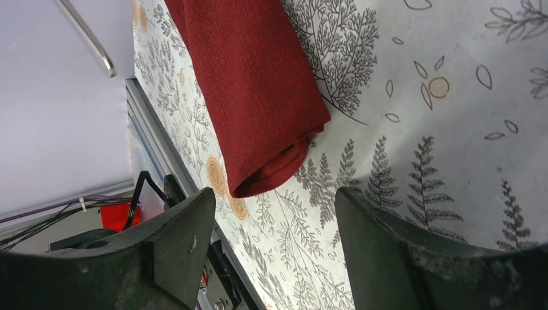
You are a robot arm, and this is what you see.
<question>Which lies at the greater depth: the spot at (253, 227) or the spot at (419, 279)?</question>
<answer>The spot at (253, 227), it's more distant.</answer>
